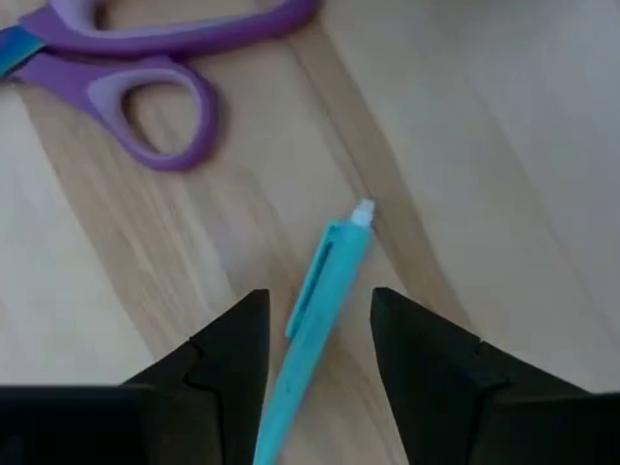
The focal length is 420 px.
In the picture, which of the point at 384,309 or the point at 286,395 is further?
the point at 286,395

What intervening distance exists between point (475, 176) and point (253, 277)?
72mm

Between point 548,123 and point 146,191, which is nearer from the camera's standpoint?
point 548,123

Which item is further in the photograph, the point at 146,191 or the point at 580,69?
the point at 146,191

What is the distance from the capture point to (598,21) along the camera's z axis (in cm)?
11.6

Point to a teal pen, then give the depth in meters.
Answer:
(315,304), 0.126 meters

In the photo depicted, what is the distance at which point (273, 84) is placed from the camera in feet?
0.43

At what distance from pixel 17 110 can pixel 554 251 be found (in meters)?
0.19

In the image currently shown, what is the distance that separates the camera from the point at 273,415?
129 millimetres

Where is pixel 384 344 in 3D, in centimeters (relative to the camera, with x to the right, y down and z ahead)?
(1.7, 2.5, 9.6)

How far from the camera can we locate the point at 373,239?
0.13 m

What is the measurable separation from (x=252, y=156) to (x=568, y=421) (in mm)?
109

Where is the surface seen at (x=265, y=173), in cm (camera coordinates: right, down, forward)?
(-1.4, -1.9, 13.2)

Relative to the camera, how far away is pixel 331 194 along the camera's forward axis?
128mm

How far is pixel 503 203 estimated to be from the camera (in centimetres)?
12.0

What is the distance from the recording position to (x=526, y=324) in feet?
0.39

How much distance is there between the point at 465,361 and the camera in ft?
0.22

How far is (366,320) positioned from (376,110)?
0.206 ft
